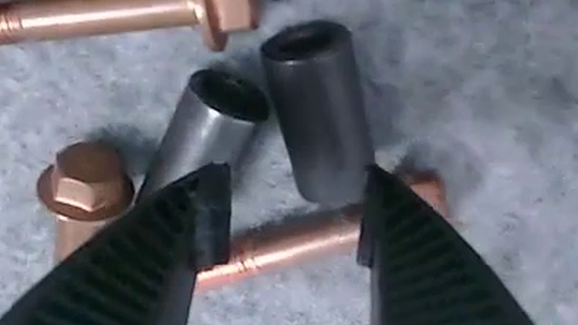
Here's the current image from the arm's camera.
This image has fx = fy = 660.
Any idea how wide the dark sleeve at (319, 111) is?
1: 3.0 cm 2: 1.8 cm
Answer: 2
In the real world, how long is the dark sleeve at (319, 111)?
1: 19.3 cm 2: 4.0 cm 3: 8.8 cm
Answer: 2
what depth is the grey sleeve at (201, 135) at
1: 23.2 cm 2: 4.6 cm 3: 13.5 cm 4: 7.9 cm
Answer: 3
